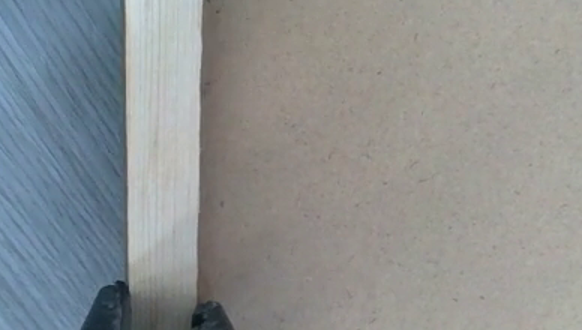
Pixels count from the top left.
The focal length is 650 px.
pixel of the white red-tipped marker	No white red-tipped marker in view
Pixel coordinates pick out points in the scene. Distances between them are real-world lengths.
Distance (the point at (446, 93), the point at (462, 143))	1.5 centimeters
